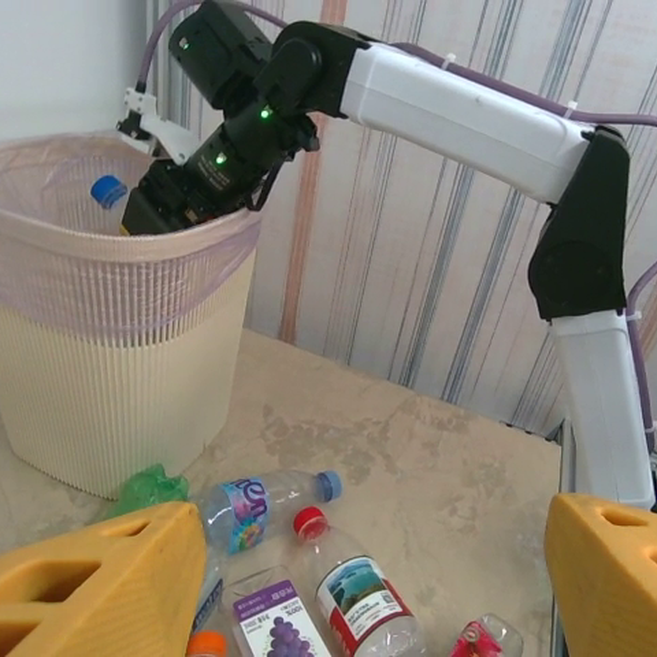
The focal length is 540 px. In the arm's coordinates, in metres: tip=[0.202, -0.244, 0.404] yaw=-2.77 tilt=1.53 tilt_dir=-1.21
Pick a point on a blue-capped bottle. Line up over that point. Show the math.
Blue-capped bottle: at (244, 512)
Going straight down, the gripper lands: below the image
Gap right in the image ≈ -0.059 m
Gap up in the image ≈ 0.283 m
Image right, in the arm's axes = (cos(yaw), sin(yaw)) = (cos(-2.77), sin(-2.77)) = (-0.932, -0.363)
Image up, in the arm's axes = (-sin(yaw), cos(yaw)) = (0.363, -0.932)
Move = gap right × image right + gap up × image up = -0.059 × (-0.932, -0.363) + 0.283 × (0.363, -0.932) = (0.158, -0.242) m
New position = tip + move = (0.202, -0.244) + (0.158, -0.242) = (0.360, -0.486) m
Distance to move = √(0.158² + (-0.242)²) = 0.289 m
Already lined up (within 0.02 m)? 0.289 ≥ 0.02, so no
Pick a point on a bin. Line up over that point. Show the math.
Bin: at (107, 331)
Going straight down, the gripper lands: below the image
Gap right in the image ≈ -0.185 m
Gap up in the image ≈ 0.306 m
Image right, in the arm's axes = (cos(yaw), sin(yaw)) = (cos(-2.77), sin(-2.77)) = (-0.932, -0.363)
Image up, in the arm's axes = (-sin(yaw), cos(yaw)) = (0.363, -0.932)
Move = gap right × image right + gap up × image up = -0.185 × (-0.932, -0.363) + 0.306 × (0.363, -0.932) = (0.283, -0.218) m
New position = tip + move = (0.202, -0.244) + (0.283, -0.218) = (0.485, -0.462) m
Distance to move = √(0.283² + (-0.218)²) = 0.357 m
Already lined up (within 0.02 m)? 0.357 ≥ 0.02, so no
